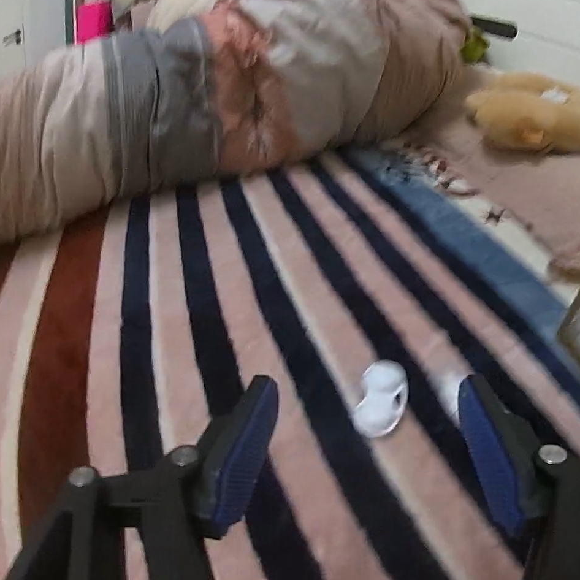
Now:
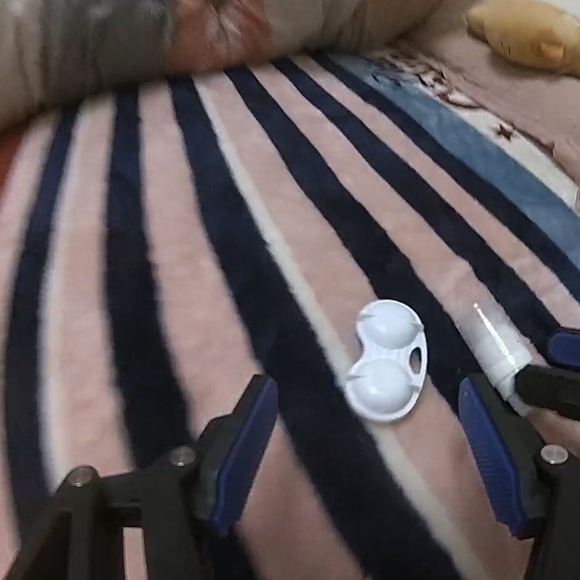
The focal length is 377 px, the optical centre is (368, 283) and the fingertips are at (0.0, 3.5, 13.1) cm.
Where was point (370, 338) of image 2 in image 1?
[371, 385]
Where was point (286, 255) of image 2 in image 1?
[318, 335]
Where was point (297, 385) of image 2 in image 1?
[323, 418]
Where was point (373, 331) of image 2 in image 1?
[373, 381]
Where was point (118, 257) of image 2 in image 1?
[203, 336]
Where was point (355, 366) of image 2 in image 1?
[360, 404]
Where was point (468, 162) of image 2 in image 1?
[459, 250]
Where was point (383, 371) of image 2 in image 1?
[377, 405]
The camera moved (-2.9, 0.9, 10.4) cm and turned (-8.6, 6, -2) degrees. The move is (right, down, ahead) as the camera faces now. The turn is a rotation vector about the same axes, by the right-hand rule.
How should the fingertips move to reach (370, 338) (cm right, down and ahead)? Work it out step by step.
Match in image 1: (371, 385)
Lens distortion: small
Corrected for the turn = (371, 385) rotated by (8.6, -6, 2) degrees = (329, 326)
Parallax in x = 329 - 370 = -41 px
Pixels from centre = 329 - 368 = -39 px
Depth = (focal length * move right - pixels from centre * move ahead) / parallax = (377 * (-2.9) - (-39) * 10.4) / (-41) = (-1093.3 - (-405.6)) / (-41) = -687.7 / (-41) = 16.8 cm
Right of the camera = (x - centre x) * depth / focal length = (370 - 368) * 16.8 / 377 = 0.1 cm
Down from the camera = (y - centre y) * depth / focal length = (338 - 283) * 16.8 / 377 = 2.5 cm
From the fingertips = (right, down, depth) - fingertips = (0.1, 2.5, 16.8) - (0.0, 3.5, 13.1) = (0.1, -1.0, 3.7) cm
Between the fingers? no
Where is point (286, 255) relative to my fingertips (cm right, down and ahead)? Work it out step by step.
Match in image 1: (318, 335)
Lens distortion: small
Corrected for the turn = (318, 335) rotated by (8.6, -6, 2) degrees = (277, 276)
Parallax in y = 276 - 255 = 21 px
Pixels from centre = 276 - 283 = -7 px
Depth = (focal length * move down - pixels from centre * move ahead) / parallax = (377 * 0.9 - (-7) * 10.4) / 21 = (339.3 - (-72.8)) / 21 = 412.1 / 21 = 19.6 cm
Right of the camera = (x - centre x) * depth / focal length = (286 - 368) * 19.6 / 377 = -4.3 cm
Down from the camera = (y - centre y) * depth / focal length = (255 - 283) * 19.6 / 377 = -1.5 cm
From the fingertips = (right, down, depth) - fingertips = (-4.3, -1.5, 19.6) - (0.0, 3.5, 13.1) = (-4.3, -5.0, 6.5) cm
Between the fingers? no
